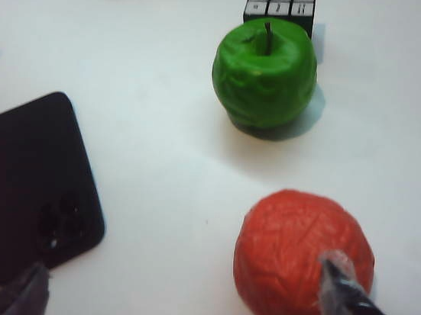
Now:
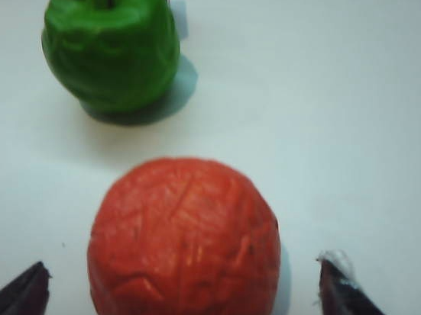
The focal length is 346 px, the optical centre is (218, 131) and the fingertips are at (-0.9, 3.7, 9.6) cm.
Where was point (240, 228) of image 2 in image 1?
[346, 263]
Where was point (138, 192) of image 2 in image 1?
[277, 216]
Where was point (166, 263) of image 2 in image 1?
[292, 273]
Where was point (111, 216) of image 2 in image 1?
[257, 228]
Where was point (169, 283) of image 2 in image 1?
[291, 286]
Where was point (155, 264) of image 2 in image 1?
[284, 271]
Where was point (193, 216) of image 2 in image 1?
[314, 246]
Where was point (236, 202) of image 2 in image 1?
[347, 243]
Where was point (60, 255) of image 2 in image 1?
[204, 229]
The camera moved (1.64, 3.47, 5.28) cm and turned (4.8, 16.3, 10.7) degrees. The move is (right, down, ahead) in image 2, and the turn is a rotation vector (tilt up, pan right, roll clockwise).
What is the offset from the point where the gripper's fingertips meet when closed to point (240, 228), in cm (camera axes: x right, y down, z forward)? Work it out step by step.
Match in image 1: (346, 263)
Lens distortion: small
Without the rotation = (346, 263) rotated by (-4.8, -16.3, -10.7) degrees = (269, 270)
Shift in y = 270 - 228 = 42 px
Pixels from centre = 270 - 131 = 139 px
Depth = (focal length * move down - pixels from centre * move ahead) / shift = (346 * 3.47 - 139 * 5.28) / 42 = (1200.62 - 733.92) / 42 = 466.7 / 42 = 11.1 cm
Right of the camera = (x - centre x) * depth / focal length = (240 - 218) * 11.1 / 346 = 0.7 cm
Down from the camera = (y - centre y) * depth / focal length = (228 - 131) * 11.1 / 346 = 3.1 cm
From the fingertips = (right, down, depth) - fingertips = (0.7, 3.1, 11.1) - (-0.9, 3.7, 9.6) = (1.6, -0.6, 1.5) cm
Between the fingers? no
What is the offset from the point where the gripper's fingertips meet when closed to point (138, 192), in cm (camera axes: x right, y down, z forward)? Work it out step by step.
Match in image 1: (277, 216)
Lens distortion: small
Without the rotation = (277, 216) rotated by (-4.8, -16.3, -10.7) degrees = (196, 243)
Shift in x = 196 - 138 = 58 px
Pixels from centre = 196 - 218 = -22 px
Depth = (focal length * move right - pixels from centre * move ahead) / shift = (346 * 1.64 - (-22) * 5.28) / 58 = (567.44 - (-116.16)) / 58 = 683.6 / 58 = 11.8 cm
Right of the camera = (x - centre x) * depth / focal length = (138 - 218) * 11.8 / 346 = -2.7 cm
Down from the camera = (y - centre y) * depth / focal length = (192 - 131) * 11.8 / 346 = 2.1 cm
From the fingertips = (right, down, depth) - fingertips = (-2.7, 2.1, 11.8) - (-0.9, 3.7, 9.6) = (-1.8, -1.6, 2.2) cm
Between the fingers? no
